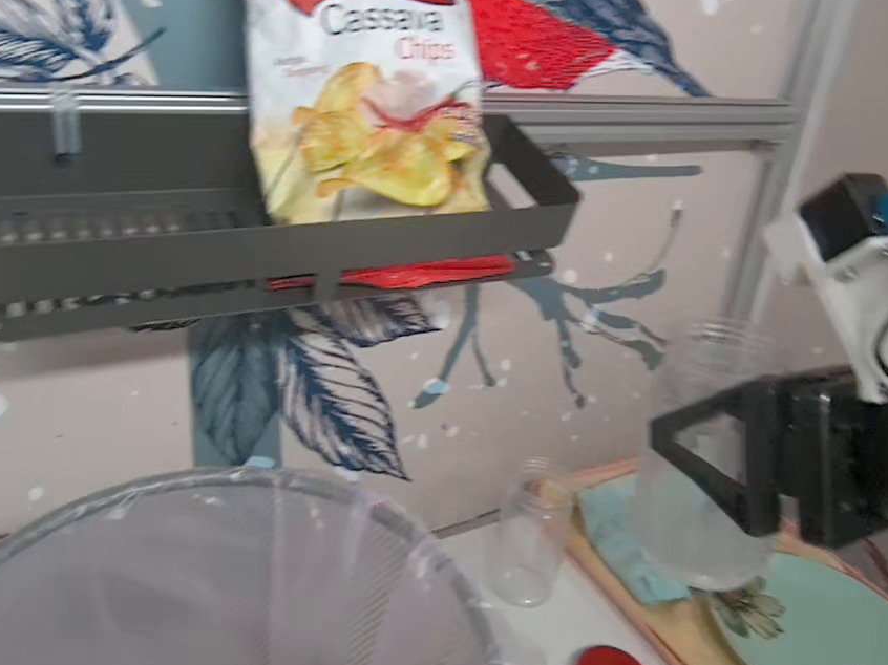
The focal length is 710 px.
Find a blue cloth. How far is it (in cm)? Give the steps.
Pixel: (610, 499)
Edges: (600, 484), (657, 604)
Apparent size = sqrt((657 - 600)**2 + (604 - 484)**2) = 133 px
Physical size ~ 13.7 cm
Distance from the camera = focal length * physical size / apparent size = 710 * 13.7 / 133 = 73.1 cm
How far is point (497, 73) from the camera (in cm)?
63.7
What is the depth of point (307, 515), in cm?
37.0
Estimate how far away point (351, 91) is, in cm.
47.0
